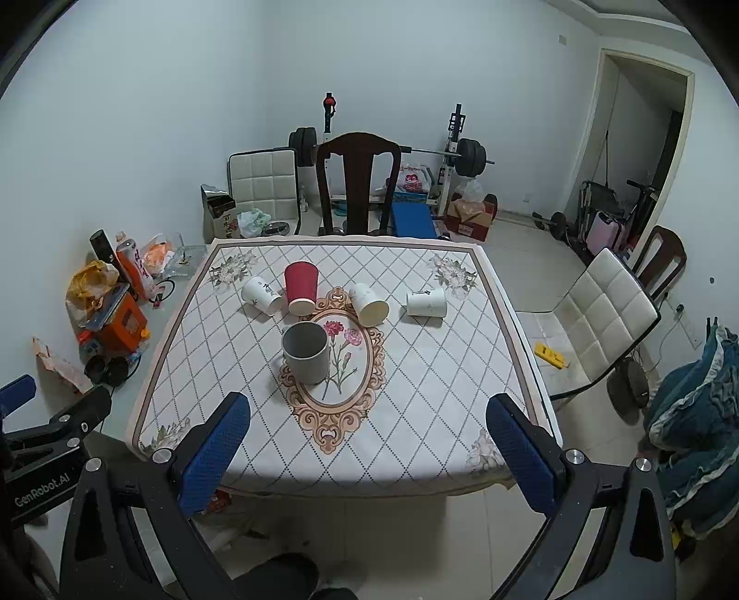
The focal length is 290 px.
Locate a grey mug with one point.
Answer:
(306, 352)

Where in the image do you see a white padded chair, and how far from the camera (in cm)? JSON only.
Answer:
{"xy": [605, 323], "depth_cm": 81.3}

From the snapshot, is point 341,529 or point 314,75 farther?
point 314,75

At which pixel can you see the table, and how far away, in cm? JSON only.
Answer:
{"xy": [439, 383], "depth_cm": 54.9}

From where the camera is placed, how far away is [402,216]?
1.946 m

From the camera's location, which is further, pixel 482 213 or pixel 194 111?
pixel 482 213

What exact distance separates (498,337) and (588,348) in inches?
24.90

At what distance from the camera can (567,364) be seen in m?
0.921

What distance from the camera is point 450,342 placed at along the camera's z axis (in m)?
0.622

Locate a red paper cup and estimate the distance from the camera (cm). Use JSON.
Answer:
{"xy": [301, 287], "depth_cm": 62.7}

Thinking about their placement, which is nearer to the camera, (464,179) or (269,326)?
(269,326)

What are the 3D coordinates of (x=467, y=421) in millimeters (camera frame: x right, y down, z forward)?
(190, 209, 493)

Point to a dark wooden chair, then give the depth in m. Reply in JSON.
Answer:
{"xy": [358, 185], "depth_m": 1.339}

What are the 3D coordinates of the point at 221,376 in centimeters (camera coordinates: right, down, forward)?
(-30.9, 13.4, 52.9)

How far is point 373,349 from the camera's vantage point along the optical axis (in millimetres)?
601

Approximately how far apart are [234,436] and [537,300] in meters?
2.132

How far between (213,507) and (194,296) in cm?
59.9

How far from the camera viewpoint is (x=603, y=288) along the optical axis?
83.4 cm

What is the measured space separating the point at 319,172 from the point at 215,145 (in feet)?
1.932

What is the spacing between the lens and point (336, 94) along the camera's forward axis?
174.2cm

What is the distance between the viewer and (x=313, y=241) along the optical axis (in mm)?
864

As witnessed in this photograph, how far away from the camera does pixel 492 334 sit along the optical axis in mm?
642
